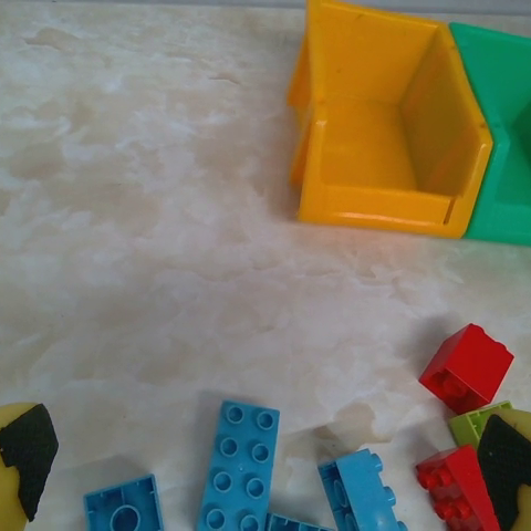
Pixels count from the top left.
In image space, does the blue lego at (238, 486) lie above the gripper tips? no
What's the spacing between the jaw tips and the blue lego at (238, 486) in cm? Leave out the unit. 13.6
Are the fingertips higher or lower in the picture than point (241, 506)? higher
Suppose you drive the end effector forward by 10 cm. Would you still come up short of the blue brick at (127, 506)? no
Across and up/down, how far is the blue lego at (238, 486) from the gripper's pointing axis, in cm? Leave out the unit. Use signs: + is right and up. [-1.3, -11.4]
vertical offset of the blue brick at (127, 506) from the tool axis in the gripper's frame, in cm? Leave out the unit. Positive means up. -11.0
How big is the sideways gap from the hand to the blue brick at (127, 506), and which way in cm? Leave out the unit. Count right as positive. -6.2
